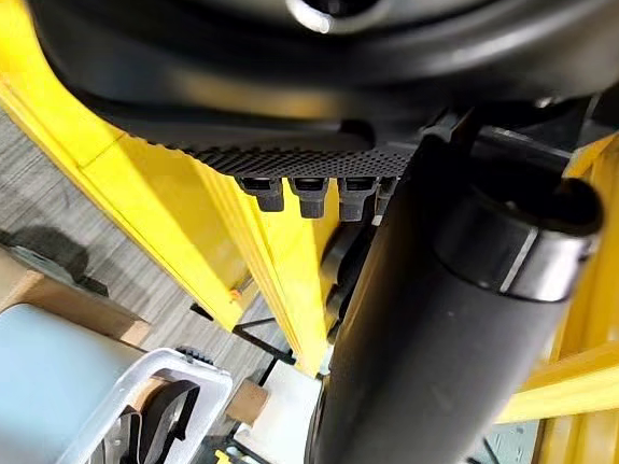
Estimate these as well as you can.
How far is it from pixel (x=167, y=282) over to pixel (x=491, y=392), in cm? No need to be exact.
126 cm

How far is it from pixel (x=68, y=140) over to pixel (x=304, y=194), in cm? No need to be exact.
61 cm

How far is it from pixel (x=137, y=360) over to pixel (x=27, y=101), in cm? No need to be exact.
43 cm

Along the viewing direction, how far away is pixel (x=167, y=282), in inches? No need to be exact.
47 in

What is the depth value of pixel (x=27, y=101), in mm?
513 mm

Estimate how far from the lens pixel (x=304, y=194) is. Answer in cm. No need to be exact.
14 cm

